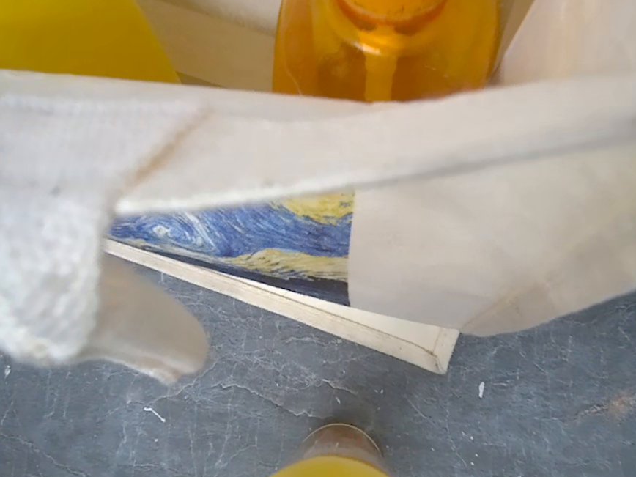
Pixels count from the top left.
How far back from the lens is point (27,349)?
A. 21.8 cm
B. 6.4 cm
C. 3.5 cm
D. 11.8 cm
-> B. 6.4 cm
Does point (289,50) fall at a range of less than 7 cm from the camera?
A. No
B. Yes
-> A. No
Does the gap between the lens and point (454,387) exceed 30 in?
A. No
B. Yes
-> A. No
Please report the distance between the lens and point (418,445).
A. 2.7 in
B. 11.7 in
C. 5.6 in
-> B. 11.7 in
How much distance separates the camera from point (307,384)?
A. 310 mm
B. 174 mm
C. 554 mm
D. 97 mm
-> A. 310 mm
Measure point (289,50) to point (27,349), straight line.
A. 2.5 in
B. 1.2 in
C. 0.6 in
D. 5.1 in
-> D. 5.1 in
